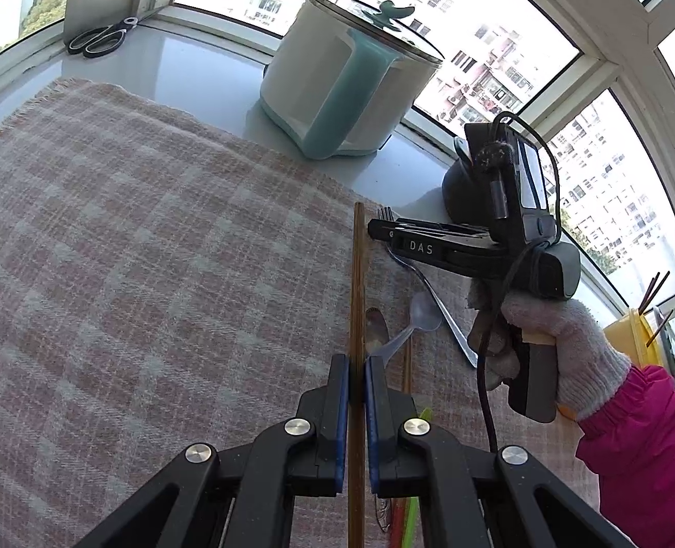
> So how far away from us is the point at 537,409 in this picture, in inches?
7.3 in.
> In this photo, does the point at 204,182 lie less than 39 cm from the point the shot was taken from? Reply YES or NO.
YES.
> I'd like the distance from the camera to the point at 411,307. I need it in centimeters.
27.5 cm, roughly.
